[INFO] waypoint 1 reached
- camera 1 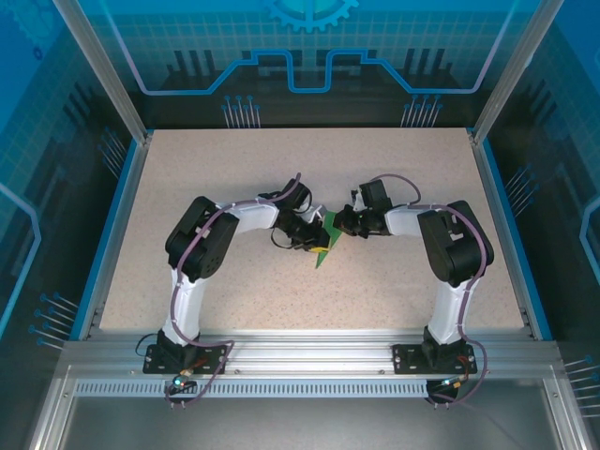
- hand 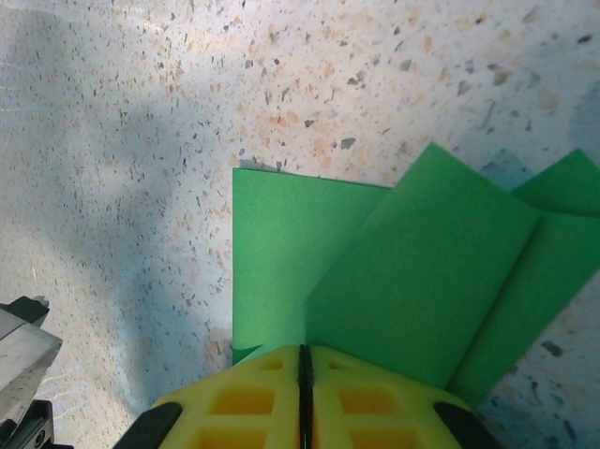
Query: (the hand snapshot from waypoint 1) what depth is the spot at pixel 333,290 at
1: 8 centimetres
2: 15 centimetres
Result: 1
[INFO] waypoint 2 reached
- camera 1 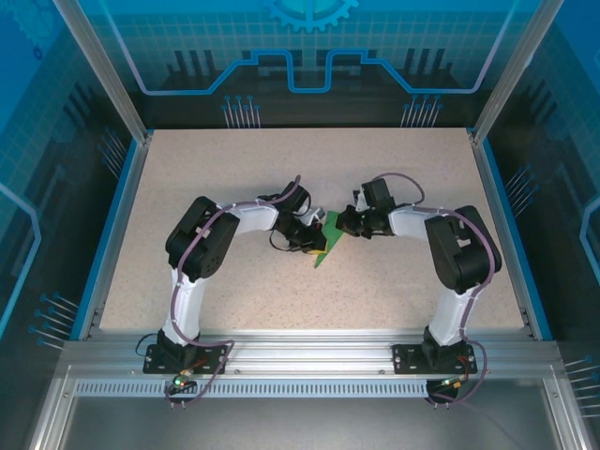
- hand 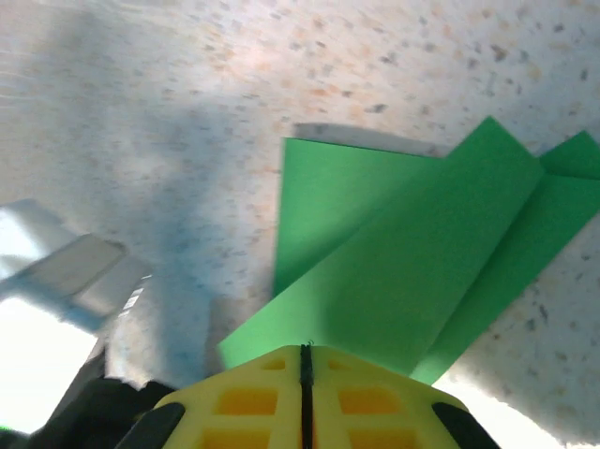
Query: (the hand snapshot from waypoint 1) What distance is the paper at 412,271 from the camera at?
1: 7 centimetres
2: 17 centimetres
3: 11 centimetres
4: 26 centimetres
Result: 1
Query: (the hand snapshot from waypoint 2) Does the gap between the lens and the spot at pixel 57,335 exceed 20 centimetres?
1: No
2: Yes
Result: 1
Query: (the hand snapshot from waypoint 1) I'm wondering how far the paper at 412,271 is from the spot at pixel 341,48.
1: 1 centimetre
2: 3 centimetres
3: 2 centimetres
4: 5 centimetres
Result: 4
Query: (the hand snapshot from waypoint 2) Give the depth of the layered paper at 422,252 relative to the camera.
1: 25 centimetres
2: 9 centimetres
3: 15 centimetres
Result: 2
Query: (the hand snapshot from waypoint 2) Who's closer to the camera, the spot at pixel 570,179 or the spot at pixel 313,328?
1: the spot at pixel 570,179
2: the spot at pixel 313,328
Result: 1
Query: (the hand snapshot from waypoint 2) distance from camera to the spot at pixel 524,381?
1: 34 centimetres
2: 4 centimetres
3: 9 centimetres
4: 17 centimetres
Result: 3
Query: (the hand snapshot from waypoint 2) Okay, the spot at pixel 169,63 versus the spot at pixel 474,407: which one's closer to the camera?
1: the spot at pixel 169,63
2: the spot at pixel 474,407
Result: 2
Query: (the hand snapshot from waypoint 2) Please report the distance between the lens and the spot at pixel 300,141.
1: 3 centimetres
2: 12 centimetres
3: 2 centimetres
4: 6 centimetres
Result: 2
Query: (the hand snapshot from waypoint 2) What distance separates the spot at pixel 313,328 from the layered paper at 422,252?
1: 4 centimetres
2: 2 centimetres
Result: 1
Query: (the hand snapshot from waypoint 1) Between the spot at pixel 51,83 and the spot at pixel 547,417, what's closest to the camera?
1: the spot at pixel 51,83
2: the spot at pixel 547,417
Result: 2
